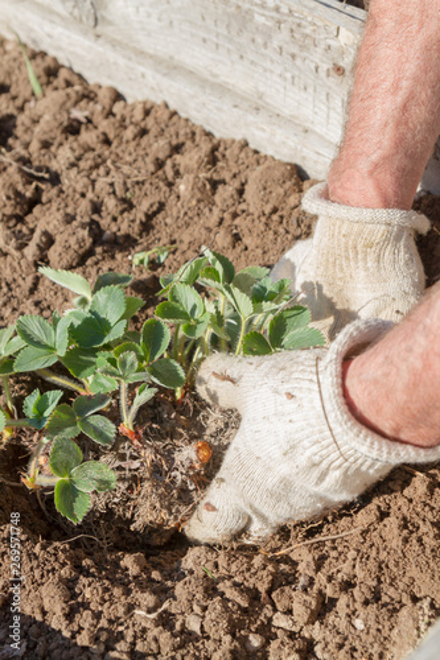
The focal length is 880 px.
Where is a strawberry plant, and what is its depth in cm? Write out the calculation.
Pixel: (231, 312)
Opposite edges: (159, 304), (323, 335)
Span in pixels = sqrt((323 - 159)^2 + (335 - 304)^2) = 167 px
Real span: about 12.5 cm
Distance = focal length * real span / span in pixels = 880 * 12.5 / 167 = 65.9 cm
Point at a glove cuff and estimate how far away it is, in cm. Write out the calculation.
Pixel: (361, 214)
Opposite edges: (303, 199), (430, 226)
Span in pixels = sqrt((430 - 303)^2 + (226 - 199)^2) = 130 px
Real span: about 9.9 cm
Distance = focal length * real span / span in pixels = 880 * 9.9 / 130 = 67.0 cm
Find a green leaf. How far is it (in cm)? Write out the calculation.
Pixel: (97, 331)
Opposite edges: (73, 335), (126, 325)
Span in pixels = sqrt((126 - 73)^2 + (335 - 325)^2) = 54 px
Real span: about 4.0 cm
Distance = focal length * real span / span in pixels = 880 * 4.0 / 54 = 65.2 cm
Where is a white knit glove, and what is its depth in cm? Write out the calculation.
Pixel: (356, 263)
Opposite edges: (272, 271), (419, 258)
Span in pixels = sqrt((419 - 272)^2 + (271 - 258)^2) = 148 px
Real span: about 11.5 cm
Distance = focal length * real span / span in pixels = 880 * 11.5 / 148 = 68.4 cm
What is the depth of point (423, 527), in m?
0.634
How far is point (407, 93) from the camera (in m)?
0.671
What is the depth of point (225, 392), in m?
0.666
